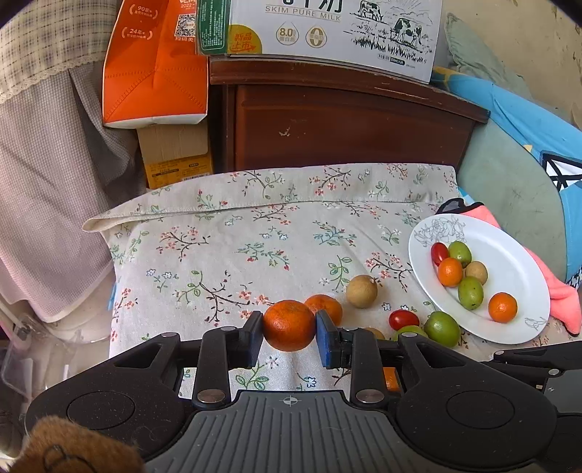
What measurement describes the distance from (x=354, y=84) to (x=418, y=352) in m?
0.32

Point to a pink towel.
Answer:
(560, 291)

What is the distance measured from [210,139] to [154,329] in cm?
37.1

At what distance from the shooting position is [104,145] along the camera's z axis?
1.103 feet

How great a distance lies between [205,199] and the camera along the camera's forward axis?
31.5 cm

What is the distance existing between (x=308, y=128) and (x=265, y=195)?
108mm

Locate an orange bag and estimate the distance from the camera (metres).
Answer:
[152,73], 0.298 metres

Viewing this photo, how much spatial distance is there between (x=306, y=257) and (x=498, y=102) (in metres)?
0.47

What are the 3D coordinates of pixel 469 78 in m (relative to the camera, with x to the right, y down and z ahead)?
(0.372, -0.363, 0.394)

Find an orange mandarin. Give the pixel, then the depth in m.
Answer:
[288,324], 0.141 m

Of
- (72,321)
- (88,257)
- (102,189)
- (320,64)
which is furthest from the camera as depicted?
(72,321)

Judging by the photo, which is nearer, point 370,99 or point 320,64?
point 320,64

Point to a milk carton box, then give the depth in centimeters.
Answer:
(327,32), 28.4 centimeters

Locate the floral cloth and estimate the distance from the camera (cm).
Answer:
[236,247], 27.2 cm

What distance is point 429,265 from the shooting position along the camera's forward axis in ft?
0.87

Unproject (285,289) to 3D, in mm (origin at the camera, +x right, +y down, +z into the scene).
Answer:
(-6, 34, 239)

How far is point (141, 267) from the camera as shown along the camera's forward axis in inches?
9.34

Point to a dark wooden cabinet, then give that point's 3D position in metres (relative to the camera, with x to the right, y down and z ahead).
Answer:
(346, 127), at (0.075, -0.173, 0.346)

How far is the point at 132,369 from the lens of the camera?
65mm

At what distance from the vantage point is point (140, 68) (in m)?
0.29

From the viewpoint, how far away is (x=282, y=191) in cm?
33.7

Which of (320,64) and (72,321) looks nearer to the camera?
(320,64)

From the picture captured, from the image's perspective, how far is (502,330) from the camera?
0.647 ft
